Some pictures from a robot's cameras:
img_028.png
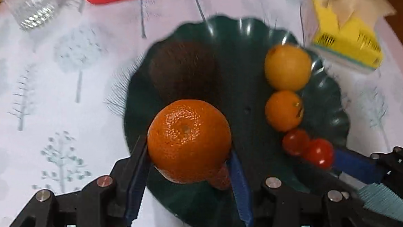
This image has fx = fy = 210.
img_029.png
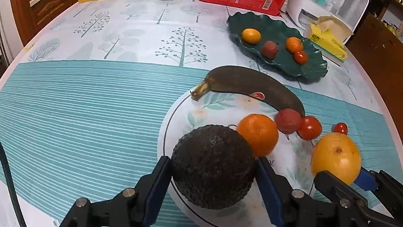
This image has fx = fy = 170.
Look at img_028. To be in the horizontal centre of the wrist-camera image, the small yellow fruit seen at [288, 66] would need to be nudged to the left.
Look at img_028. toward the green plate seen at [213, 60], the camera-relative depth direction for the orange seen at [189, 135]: farther
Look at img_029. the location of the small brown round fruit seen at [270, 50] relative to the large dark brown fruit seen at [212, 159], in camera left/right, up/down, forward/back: 104 millimeters to the right, 142 millimeters up and 182 millimeters forward
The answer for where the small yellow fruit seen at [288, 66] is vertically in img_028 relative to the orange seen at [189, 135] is up.
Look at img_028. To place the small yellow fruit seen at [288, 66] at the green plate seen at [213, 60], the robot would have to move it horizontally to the left in the image.
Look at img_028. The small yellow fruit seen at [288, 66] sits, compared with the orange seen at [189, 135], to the right in the photo.
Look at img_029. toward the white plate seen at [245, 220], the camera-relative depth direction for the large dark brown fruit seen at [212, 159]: farther
